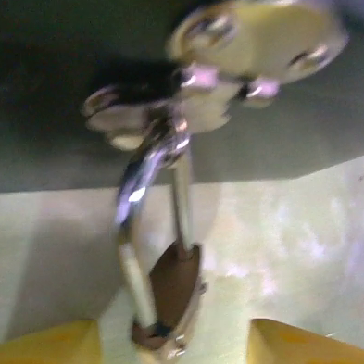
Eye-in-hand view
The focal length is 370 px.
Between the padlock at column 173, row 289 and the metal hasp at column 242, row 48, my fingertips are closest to the padlock.
